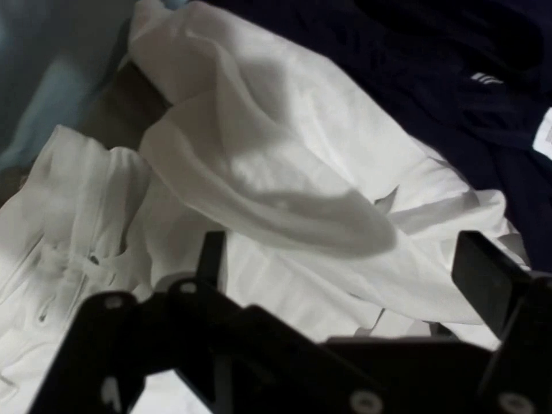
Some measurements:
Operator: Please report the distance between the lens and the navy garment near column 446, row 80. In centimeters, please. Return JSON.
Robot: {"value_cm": 27.0}
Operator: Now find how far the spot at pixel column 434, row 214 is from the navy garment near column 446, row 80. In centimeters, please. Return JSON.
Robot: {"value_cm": 8.7}
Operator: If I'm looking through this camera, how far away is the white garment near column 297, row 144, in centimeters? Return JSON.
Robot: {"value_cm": 25.9}
